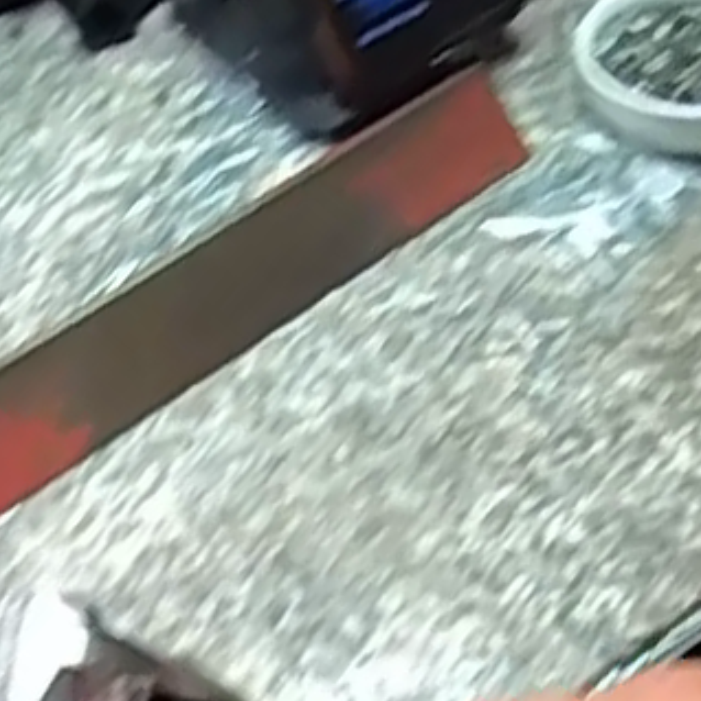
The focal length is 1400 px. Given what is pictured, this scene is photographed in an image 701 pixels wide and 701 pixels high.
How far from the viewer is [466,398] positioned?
1.342 ft

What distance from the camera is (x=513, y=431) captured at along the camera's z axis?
1.311 feet

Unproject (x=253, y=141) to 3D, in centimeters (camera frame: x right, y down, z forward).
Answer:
(-3.4, -7.3, 49.1)

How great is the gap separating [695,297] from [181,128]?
0.192 meters

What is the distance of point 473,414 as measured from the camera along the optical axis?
405 mm

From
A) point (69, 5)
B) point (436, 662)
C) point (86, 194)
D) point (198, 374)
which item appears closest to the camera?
point (436, 662)

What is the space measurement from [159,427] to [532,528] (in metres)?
0.114

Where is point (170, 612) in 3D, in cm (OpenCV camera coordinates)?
(-4.8, 6.9, 37.2)

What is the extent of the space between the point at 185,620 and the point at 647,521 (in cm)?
12.6

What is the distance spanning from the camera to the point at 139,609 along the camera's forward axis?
0.372 meters

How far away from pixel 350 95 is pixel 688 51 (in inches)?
4.64

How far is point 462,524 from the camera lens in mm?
381

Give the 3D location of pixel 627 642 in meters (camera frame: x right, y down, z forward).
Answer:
(0.070, 0.074, 0.354)

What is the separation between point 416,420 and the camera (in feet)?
1.329

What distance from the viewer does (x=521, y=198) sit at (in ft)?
1.508

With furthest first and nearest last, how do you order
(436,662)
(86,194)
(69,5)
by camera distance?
(69,5) > (86,194) > (436,662)

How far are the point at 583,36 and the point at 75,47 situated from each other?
194mm

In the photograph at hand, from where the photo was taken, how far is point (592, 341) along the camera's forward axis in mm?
419

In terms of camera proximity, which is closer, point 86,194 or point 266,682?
point 266,682

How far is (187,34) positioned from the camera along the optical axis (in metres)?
0.533

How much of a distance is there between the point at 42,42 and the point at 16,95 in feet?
0.098

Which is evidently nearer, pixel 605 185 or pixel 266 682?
pixel 266 682

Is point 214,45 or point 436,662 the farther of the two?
point 214,45
